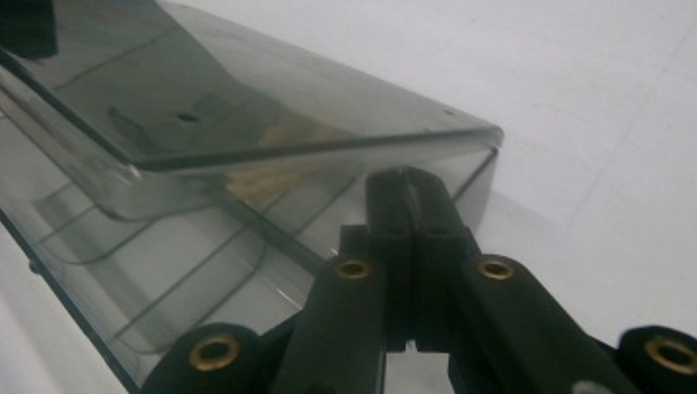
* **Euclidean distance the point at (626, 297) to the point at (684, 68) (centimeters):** 16.3
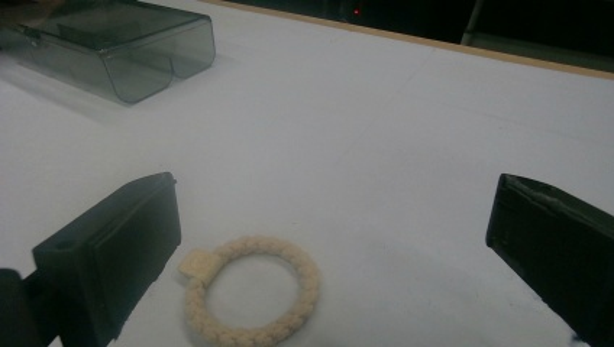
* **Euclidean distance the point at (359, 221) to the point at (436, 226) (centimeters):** 4.3
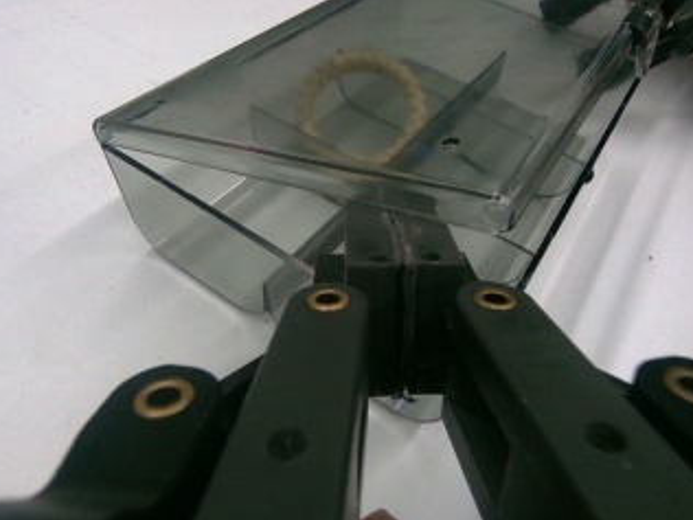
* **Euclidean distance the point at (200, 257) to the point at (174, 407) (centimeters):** 9.6
